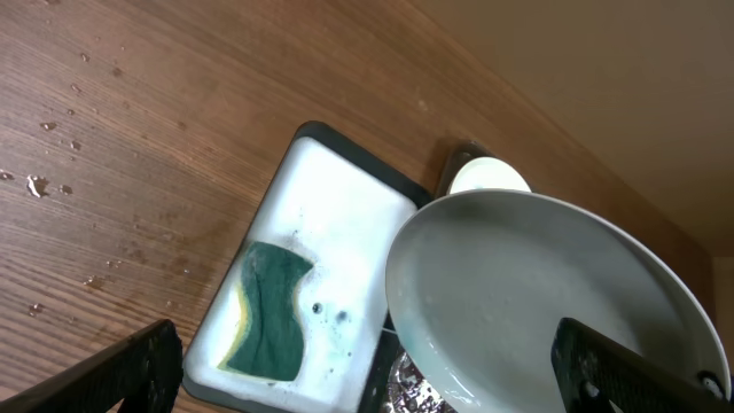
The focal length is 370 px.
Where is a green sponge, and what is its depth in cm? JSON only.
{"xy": [268, 310], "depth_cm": 34.8}
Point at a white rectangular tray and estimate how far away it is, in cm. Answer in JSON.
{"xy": [334, 218], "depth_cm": 40.5}
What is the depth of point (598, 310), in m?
0.206
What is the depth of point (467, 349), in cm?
27.6
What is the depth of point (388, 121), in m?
0.478
